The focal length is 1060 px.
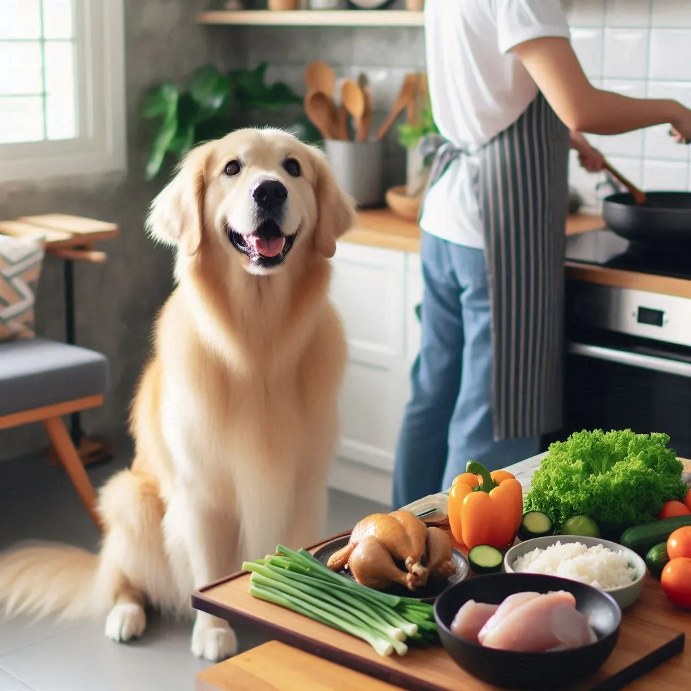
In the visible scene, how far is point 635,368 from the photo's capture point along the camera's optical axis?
8.48 ft

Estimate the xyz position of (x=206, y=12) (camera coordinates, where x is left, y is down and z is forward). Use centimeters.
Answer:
(53, -127, 405)

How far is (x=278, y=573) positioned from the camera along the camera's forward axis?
123 centimetres

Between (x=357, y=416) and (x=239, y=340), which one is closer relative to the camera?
(x=239, y=340)

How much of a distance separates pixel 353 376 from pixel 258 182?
4.85 feet

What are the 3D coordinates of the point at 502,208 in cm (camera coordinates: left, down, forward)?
(-36, -32, 246)

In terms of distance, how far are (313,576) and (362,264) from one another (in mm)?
2156

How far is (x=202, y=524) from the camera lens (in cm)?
233

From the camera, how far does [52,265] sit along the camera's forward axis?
3846 mm

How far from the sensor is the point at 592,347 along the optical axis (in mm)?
2643

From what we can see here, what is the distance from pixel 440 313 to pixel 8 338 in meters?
1.45

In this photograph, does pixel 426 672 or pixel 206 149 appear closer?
pixel 426 672

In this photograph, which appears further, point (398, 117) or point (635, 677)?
point (398, 117)

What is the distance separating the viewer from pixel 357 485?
11.8 ft

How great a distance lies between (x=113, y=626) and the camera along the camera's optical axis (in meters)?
2.56

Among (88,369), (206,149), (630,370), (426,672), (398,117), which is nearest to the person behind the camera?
(426,672)

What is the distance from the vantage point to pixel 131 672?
243cm

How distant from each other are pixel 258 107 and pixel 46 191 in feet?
2.72

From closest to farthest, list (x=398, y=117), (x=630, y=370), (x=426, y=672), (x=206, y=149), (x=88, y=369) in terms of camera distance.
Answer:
1. (x=426, y=672)
2. (x=206, y=149)
3. (x=630, y=370)
4. (x=88, y=369)
5. (x=398, y=117)

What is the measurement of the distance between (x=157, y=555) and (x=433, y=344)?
33.4 inches

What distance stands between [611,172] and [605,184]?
621 millimetres

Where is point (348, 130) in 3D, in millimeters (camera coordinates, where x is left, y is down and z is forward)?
(-11, -790, 3896)

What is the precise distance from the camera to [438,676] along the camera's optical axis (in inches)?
41.3
